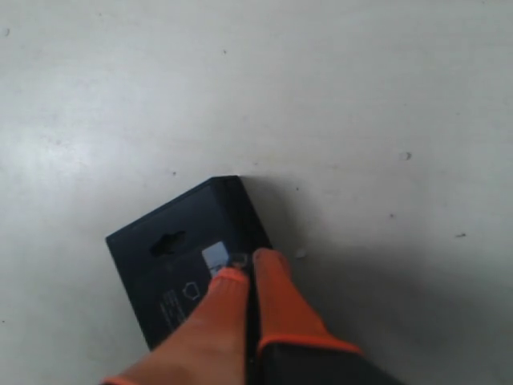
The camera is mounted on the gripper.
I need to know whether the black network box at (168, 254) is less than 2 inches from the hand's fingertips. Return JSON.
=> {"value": true}
